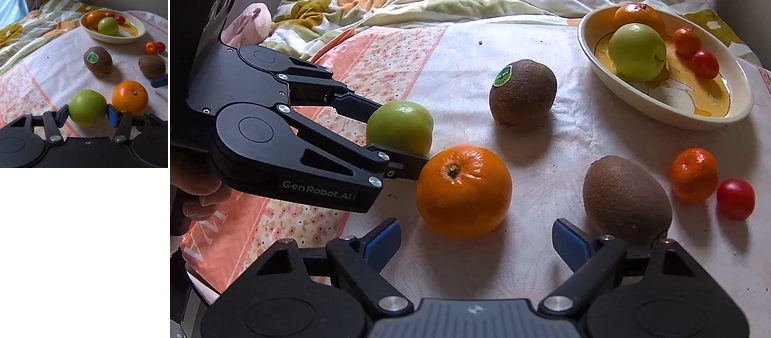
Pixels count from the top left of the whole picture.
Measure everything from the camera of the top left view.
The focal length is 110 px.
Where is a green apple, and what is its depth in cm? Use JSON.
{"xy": [87, 108], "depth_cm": 12.3}
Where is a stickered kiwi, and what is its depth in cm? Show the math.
Location: (98, 62)
Edges: (88, 49), (109, 73)
Span in the image = sqrt((109 - 88)^2 + (73 - 49)^2) = 32 px
Actual span: about 5.9 cm
Depth = focal length * actual span / span in the image = 110 * 5.9 / 32 = 20.3 cm
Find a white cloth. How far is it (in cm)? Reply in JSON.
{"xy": [63, 68], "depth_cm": 22.6}
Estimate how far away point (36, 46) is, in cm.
53.1
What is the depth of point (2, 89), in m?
0.199
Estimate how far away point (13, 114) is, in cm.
16.9
